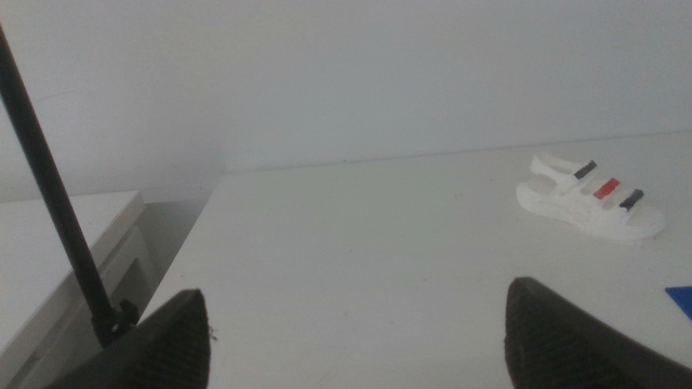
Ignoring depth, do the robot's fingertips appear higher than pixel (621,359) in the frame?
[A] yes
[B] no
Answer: A
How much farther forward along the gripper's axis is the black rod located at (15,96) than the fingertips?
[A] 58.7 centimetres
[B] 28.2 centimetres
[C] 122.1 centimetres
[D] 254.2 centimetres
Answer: B
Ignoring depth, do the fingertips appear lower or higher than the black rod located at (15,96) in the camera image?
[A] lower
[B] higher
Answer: A
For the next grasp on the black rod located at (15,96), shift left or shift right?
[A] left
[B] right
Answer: A
